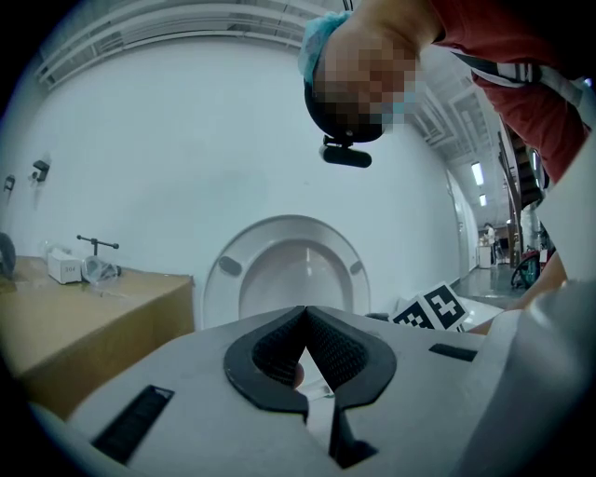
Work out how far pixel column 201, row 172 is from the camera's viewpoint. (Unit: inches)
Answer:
Approximately 16.2 inches
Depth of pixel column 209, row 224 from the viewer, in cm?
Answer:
Approximately 41.2 centimeters
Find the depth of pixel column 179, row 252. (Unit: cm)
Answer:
Approximately 36.5 centimeters
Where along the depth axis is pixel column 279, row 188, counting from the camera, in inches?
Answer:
Approximately 20.6 inches
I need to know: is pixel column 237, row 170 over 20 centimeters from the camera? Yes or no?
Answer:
Yes
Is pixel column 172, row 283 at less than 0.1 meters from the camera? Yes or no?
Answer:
No
